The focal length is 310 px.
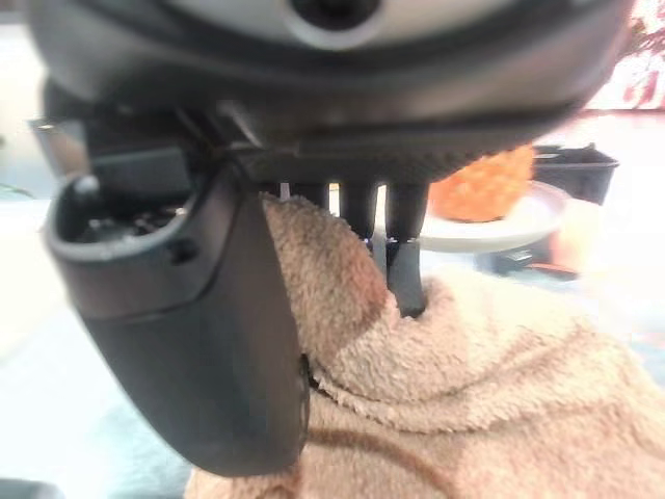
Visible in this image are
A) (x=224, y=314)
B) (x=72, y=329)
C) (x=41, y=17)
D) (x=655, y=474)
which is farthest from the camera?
(x=72, y=329)

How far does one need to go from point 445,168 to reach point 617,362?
0.272ft

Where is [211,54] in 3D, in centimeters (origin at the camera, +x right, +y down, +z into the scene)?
(-1.7, -2.9, 4.4)

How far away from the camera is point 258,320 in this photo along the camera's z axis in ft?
0.225

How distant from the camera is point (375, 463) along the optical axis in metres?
0.094

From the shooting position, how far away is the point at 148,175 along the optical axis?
54 millimetres

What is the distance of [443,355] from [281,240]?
0.057 metres

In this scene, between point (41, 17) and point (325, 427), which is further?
point (325, 427)

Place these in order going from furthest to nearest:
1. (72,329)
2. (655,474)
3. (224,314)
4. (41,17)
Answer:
(72,329) > (655,474) > (224,314) > (41,17)

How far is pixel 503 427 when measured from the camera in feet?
0.305

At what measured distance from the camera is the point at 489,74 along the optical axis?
46 mm

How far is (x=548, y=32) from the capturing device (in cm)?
4.1

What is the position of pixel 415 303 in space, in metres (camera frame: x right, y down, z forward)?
(0.027, 0.014, 0.103)

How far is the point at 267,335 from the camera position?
7.1 centimetres

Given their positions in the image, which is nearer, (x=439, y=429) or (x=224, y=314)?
(x=224, y=314)

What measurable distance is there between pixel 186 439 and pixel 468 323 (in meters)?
0.082

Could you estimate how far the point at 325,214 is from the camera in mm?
88

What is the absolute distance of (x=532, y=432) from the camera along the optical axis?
9.2cm

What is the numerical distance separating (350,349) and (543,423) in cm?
6.1

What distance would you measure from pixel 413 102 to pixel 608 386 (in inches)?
4.00

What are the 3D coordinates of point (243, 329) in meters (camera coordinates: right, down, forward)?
(-0.018, 0.014, 0.065)

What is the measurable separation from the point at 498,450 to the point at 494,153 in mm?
85

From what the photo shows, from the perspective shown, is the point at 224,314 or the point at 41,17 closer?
the point at 41,17
